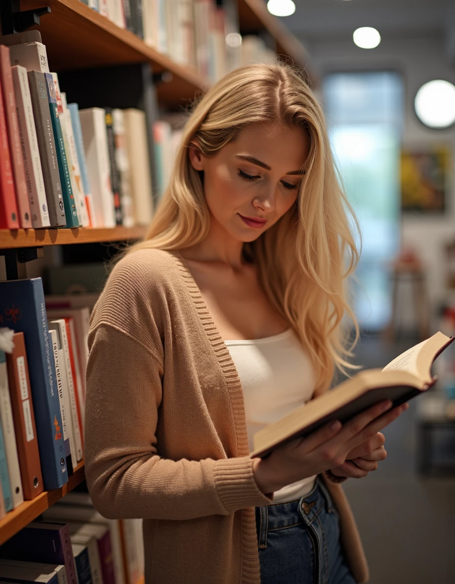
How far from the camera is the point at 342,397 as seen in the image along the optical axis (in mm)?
756

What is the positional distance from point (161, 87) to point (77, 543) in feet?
4.58

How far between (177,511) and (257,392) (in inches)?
11.4

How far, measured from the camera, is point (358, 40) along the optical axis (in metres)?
4.22

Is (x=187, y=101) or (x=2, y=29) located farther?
(x=187, y=101)

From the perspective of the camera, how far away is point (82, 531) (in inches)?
50.3

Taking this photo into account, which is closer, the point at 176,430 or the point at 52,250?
the point at 176,430

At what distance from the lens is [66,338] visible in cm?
109

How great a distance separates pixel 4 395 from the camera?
89 centimetres

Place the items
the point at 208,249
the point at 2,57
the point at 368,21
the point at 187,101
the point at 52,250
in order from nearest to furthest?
the point at 2,57
the point at 208,249
the point at 52,250
the point at 187,101
the point at 368,21

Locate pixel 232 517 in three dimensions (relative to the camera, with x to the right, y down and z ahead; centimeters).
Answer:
(1, 43, 106)

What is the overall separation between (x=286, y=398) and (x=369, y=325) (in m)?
5.93

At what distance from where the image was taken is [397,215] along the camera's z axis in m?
6.80

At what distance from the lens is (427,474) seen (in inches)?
127

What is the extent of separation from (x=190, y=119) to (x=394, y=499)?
8.28ft

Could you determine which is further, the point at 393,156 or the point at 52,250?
the point at 393,156

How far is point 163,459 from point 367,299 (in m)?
0.78

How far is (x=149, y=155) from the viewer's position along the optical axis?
1.53m

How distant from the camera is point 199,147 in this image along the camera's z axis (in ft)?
3.96

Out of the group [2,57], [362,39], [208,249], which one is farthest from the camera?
[362,39]

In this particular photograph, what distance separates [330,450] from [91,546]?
67 centimetres

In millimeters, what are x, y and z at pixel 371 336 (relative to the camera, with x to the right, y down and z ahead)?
(1776, 552, 6777)

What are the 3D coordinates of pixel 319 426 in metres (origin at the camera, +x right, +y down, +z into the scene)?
(0.14, 0.21, 0.86)
